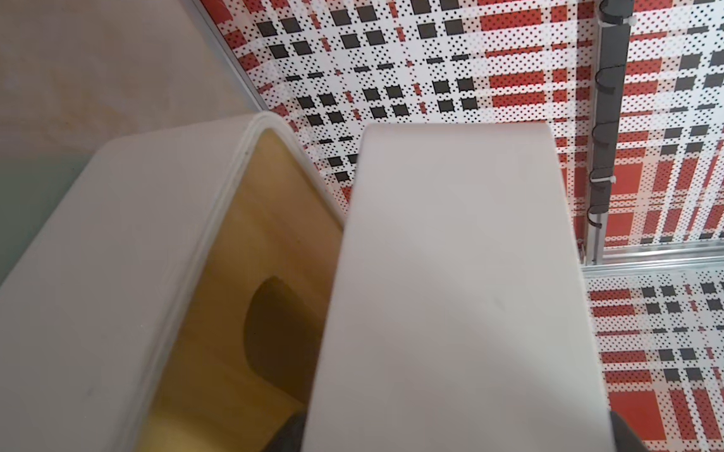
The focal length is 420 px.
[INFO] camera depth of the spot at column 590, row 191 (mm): 584
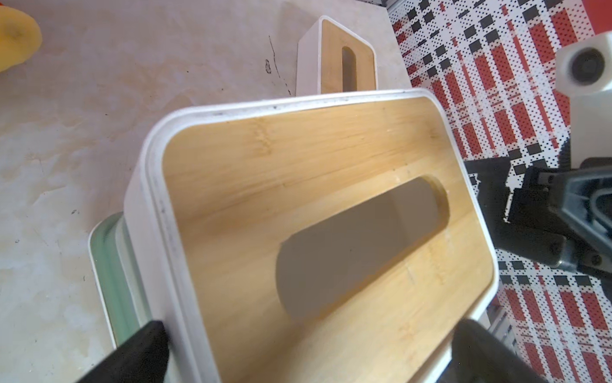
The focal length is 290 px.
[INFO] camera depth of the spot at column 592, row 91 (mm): 178
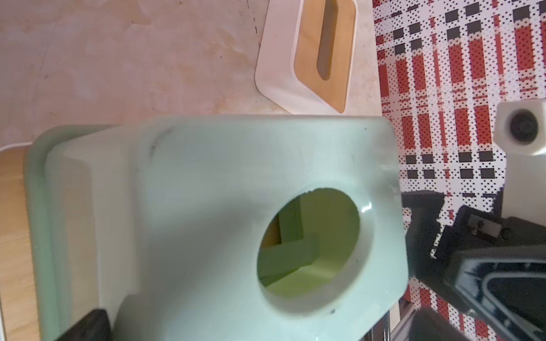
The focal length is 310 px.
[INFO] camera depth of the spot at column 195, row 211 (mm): 91
